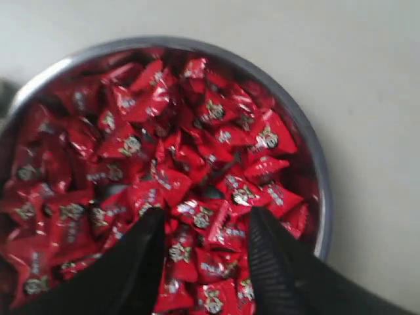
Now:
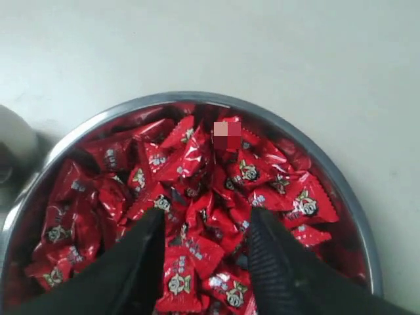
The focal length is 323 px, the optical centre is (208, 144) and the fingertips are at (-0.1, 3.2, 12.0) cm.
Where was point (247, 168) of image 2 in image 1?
[214, 108]
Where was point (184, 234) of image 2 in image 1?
[153, 168]
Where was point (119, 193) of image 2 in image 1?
[89, 134]
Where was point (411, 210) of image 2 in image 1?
[362, 143]
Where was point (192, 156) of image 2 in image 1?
[161, 98]
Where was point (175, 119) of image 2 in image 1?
[143, 63]
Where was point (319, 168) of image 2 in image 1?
[282, 107]
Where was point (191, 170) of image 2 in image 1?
[160, 111]
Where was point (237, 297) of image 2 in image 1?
[203, 219]
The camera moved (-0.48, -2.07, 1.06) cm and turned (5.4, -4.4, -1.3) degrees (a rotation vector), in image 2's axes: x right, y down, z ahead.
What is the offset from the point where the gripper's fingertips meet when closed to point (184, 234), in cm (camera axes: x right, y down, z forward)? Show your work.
Match in image 1: (153, 168)
Lens distortion: small
Without the rotation = (153, 168) rotated by (-5.4, 4.4, 1.3) degrees = (177, 198)
Parallax in y = 198 − 234 = -36 px
Pixels from centre = 198 − 144 = 54 px
Depth = (focal length × move down − pixels from centre × move ahead) / parallax = (323 × (-2.07) − 54 × 1.06) / (-36) = (-668.61 − 57.24) / (-36) = -725.85 / (-36) = 20.2 cm
Right of the camera = (x − centre x) × depth / focal length = (184 − 208) × 20.2 / 323 = -1.5 cm
Down from the camera = (y − centre y) × depth / focal length = (234 − 144) × 20.2 / 323 = 5.6 cm
From the fingertips = (right, down, depth) − fingertips = (-1.5, 5.6, 20.2) − (-0.1, 3.2, 12.0) = (-1.4, 2.4, 8.2) cm
Between the fingers? no
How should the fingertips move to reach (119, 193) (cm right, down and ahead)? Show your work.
Match in image 1: (89, 134)
Lens distortion: small
Without the rotation = (89, 134) rotated by (-5.4, 4.4, 1.3) degrees = (116, 162)
Parallax in y = 162 − 193 = -31 px
Pixels from centre = 162 − 144 = 18 px
Depth = (focal length × move down − pixels from centre × move ahead) / parallax = (323 × (-2.07) − 18 × 1.06) / (-31) = (-668.61 − 19.08) / (-31) = -687.69 / (-31) = 22.2 cm
Right of the camera = (x − centre x) × depth / focal length = (119 − 208) × 22.2 / 323 = -6.1 cm
Down from the camera = (y − centre y) × depth / focal length = (193 − 144) × 22.2 / 323 = 3.4 cm
From the fingertips = (right, down, depth) − fingertips = (-6.1, 3.4, 22.2) − (-0.1, 3.2, 12.0) = (-6.0, 0.2, 10.2) cm
Between the fingers? no
